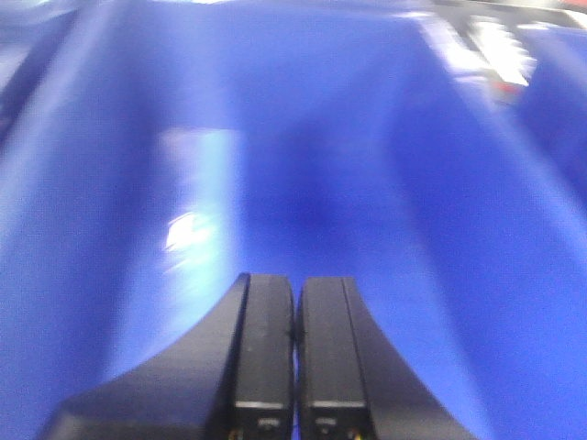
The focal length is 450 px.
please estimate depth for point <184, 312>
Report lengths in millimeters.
385 mm
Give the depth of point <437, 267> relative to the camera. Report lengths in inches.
17.5 in
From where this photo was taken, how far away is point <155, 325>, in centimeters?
37.2 cm
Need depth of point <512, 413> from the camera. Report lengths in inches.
12.9 in
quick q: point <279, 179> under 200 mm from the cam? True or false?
false
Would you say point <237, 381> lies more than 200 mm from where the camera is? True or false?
false
